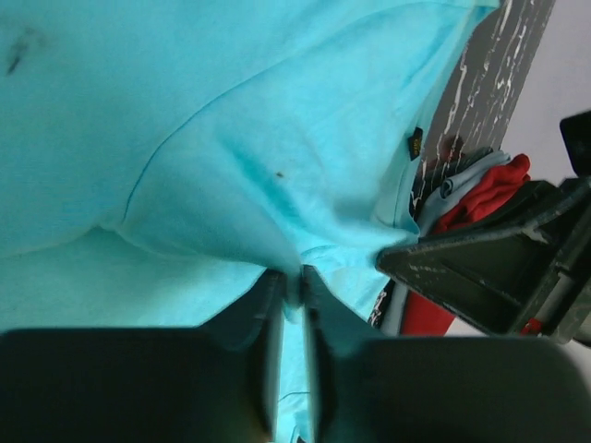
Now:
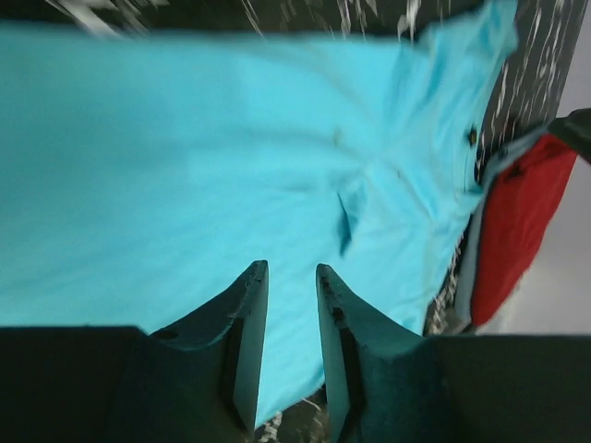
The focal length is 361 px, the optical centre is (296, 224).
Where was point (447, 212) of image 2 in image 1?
[366, 271]
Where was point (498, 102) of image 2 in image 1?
[449, 115]
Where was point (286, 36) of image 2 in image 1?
out of view
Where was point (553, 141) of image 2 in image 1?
[503, 177]
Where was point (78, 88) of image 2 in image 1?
out of view
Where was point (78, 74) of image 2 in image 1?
out of view
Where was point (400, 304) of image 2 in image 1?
[287, 407]
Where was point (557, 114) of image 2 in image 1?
[502, 142]
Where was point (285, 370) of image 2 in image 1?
out of view
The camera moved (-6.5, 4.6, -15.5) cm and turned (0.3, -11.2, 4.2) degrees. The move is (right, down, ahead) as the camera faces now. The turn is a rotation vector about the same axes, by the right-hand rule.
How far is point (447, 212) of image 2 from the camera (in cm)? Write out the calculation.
Match in image 1: (366, 271)
Lens distortion: small
Without the rotation = (366, 271) rotated by (-0.3, 11.2, -4.2) degrees = (447, 268)
Shift in y = 268 - 212 = 56 px
Pixels from centre = 268 - 224 = 44 px
Depth = (focal length * move down - pixels from centre * move ahead) / shift = (361 * 4.6 - 44 * (-15.5)) / 56 = (1660.6 - (-682)) / 56 = 2342.6 / 56 = 41.8 cm
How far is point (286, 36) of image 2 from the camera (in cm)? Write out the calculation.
Match in image 1: out of view, so can't triangulate
Depth: about 20.6 cm
